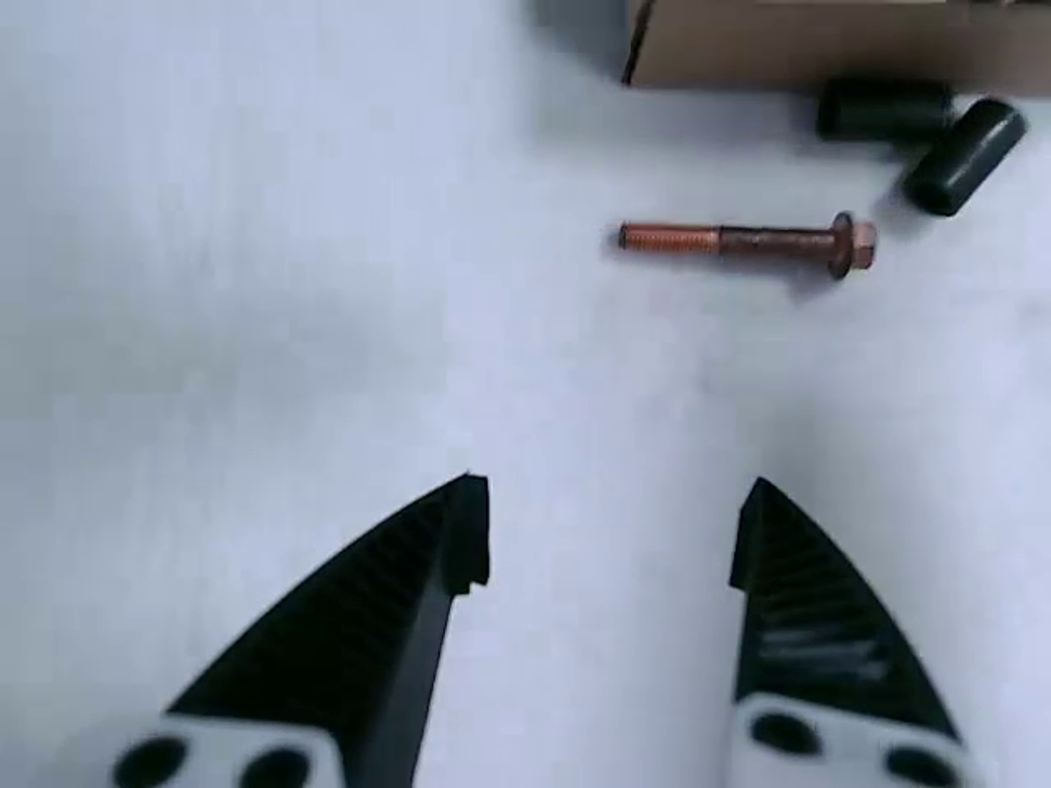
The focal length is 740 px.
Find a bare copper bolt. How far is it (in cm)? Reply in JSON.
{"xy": [748, 242], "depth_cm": 22.6}
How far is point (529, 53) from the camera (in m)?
0.24
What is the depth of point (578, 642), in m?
0.23
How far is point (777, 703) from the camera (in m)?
0.08
